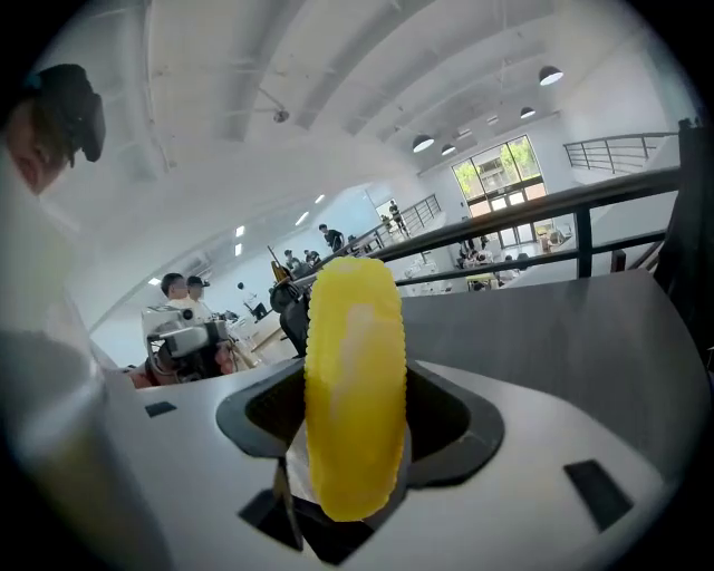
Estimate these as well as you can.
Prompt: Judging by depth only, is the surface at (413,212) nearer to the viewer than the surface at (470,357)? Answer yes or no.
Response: No

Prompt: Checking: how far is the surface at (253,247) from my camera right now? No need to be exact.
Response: 4.8 m or so.

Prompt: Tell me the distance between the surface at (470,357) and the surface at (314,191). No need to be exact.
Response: roughly 3.2 m

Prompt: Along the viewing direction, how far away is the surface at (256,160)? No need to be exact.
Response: 2.2 m.

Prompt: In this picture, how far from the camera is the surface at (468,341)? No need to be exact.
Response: The depth is 0.5 m.

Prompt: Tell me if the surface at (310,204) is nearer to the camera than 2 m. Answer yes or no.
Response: No

